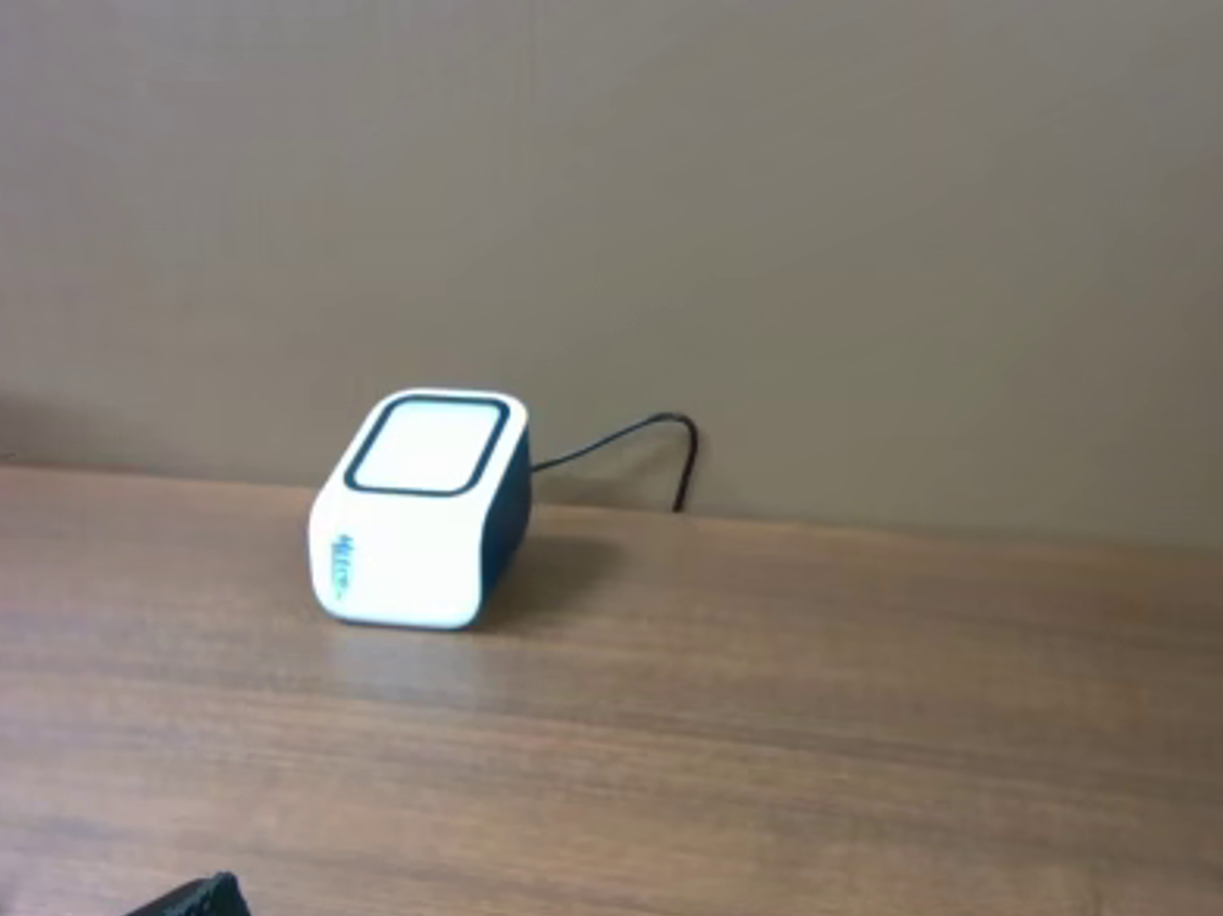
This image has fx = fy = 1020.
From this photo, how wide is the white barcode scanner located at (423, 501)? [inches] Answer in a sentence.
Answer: To fit around the white barcode scanner located at (423, 501), the fingers should spread 4.1 inches.
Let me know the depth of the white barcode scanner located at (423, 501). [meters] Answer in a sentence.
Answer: The white barcode scanner located at (423, 501) has a depth from the camera of 0.491 meters.
